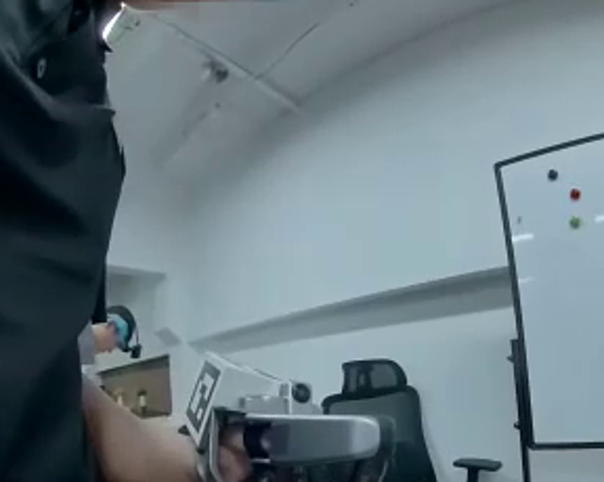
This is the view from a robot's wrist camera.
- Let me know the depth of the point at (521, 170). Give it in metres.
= 0.86
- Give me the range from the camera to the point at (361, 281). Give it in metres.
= 1.75
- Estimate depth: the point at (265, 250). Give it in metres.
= 2.49
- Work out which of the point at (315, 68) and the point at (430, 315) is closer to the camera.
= point at (430, 315)
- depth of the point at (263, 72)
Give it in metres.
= 2.37
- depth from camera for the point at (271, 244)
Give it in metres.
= 2.46
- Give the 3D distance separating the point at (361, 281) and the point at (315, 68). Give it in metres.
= 1.58
